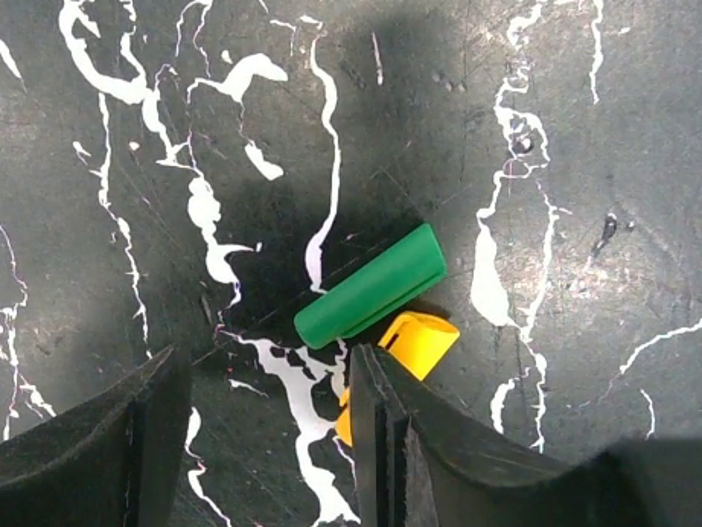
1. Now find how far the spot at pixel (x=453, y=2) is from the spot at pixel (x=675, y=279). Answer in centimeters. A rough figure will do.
approx. 8 cm
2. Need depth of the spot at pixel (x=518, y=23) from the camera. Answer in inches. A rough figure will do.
approx. 5 in
